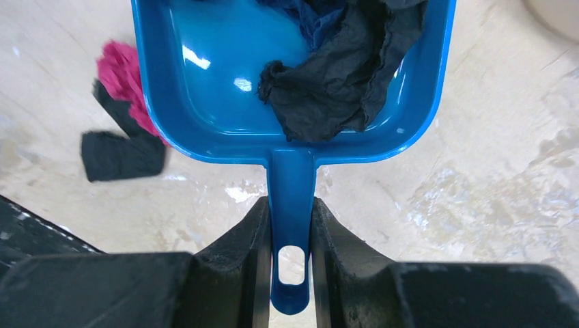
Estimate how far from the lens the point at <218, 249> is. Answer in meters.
0.084 meters.
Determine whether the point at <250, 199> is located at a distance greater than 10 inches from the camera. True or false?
True.
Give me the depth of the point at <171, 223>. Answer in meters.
0.327 meters from the camera.
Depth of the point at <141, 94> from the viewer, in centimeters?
That's 27.1 centimeters.
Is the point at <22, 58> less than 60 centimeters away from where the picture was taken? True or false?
True.
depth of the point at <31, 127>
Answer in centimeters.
Approximately 30.4 centimeters.
